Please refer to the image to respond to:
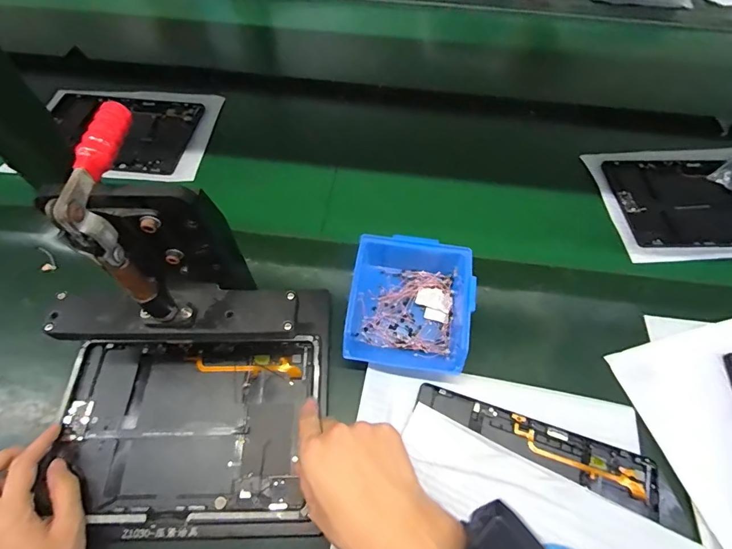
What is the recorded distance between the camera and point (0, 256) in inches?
19.38

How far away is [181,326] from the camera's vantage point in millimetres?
338

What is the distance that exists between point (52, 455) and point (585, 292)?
0.584 meters

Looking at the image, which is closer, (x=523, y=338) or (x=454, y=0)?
(x=523, y=338)

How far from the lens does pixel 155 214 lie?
10.68 inches

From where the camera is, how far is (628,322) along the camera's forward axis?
1.507 feet

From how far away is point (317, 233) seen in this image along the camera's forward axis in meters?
0.528

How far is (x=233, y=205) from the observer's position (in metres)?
0.544

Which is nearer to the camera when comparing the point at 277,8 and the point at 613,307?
the point at 613,307

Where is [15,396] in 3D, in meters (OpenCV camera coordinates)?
(-0.376, 0.131, 0.423)

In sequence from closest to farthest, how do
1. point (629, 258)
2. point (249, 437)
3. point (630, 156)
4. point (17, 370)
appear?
point (249, 437) → point (17, 370) → point (629, 258) → point (630, 156)

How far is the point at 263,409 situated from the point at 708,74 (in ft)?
3.423

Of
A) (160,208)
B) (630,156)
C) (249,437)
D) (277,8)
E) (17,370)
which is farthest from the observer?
(277,8)

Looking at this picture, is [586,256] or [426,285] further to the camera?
[586,256]

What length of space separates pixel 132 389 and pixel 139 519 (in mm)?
118

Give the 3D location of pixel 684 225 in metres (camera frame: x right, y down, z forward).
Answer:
(0.433, -0.066, 0.536)

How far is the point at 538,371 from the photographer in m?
0.437

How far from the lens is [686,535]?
0.356m

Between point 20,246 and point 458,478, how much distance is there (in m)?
0.582

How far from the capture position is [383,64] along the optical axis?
0.930 m

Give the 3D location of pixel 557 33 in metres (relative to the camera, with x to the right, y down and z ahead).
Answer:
(0.434, -0.544, 0.892)

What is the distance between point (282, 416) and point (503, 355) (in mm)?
248

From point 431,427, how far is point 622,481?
187 millimetres
